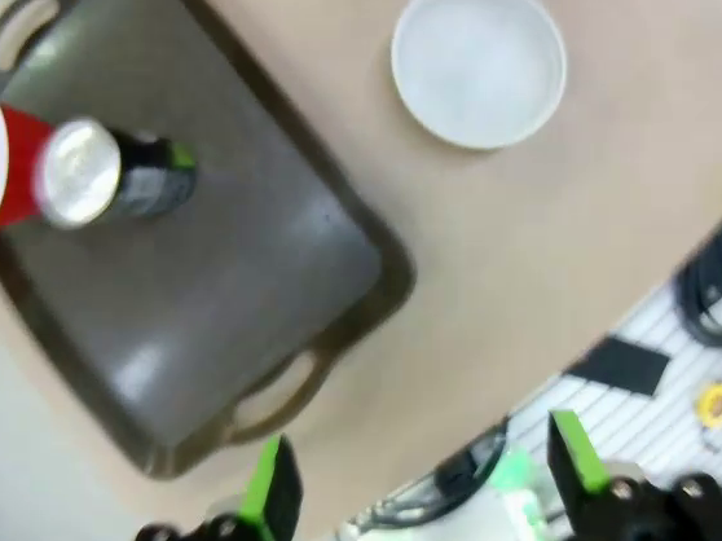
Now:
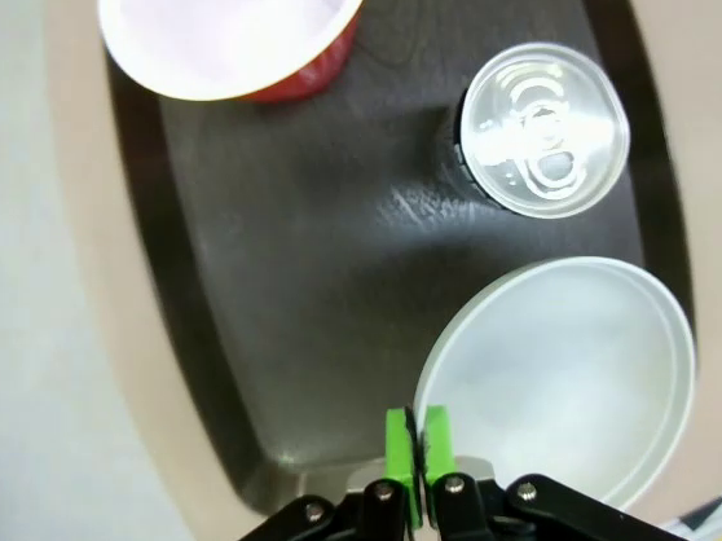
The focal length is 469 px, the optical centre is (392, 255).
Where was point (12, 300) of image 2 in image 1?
out of view
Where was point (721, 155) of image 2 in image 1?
[363, 52]
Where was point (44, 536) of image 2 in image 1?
out of view
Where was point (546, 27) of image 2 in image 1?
[158, 54]
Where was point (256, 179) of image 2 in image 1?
[38, 260]
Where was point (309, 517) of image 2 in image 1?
on the gripper
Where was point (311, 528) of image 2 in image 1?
on the gripper
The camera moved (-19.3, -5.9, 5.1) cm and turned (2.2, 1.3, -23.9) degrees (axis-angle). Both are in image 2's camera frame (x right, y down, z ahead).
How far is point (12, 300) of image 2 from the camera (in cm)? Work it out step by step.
Same point in image 1: out of view, so can't triangulate
Depth by eye ≈ 22.8 cm
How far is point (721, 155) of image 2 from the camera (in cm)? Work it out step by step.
Same point in image 1: (363, 52)
Lens distortion: too large to triangulate
Depth by eye ≈ 25.8 cm
